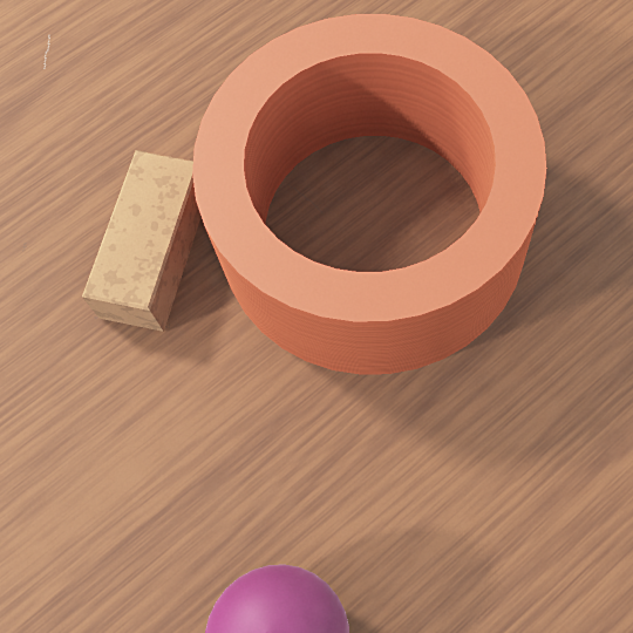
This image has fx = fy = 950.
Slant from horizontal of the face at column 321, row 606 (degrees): 50°
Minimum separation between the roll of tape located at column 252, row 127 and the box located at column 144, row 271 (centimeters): 0.7 cm
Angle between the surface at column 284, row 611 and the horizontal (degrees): 22°
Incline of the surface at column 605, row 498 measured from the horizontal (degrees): 0°
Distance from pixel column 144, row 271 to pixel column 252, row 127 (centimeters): 5.8 cm
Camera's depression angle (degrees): 68°
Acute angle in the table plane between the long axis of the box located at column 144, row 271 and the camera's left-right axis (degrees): 76°
